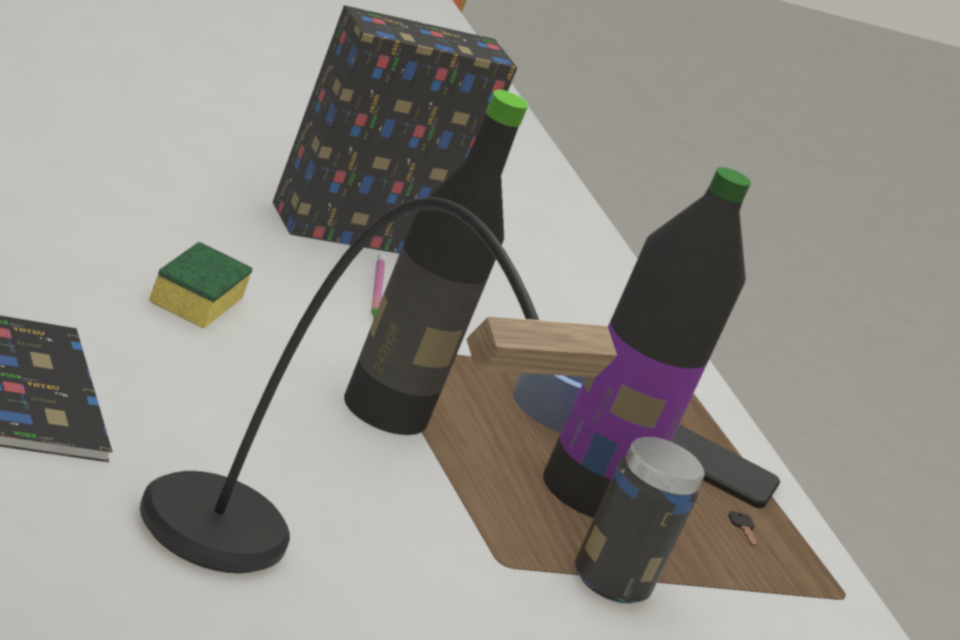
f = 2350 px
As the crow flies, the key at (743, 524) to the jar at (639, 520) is 0.25 m.
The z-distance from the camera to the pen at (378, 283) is 2.20 m.
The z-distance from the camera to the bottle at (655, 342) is 1.90 m.
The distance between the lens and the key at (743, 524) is 2.05 m.
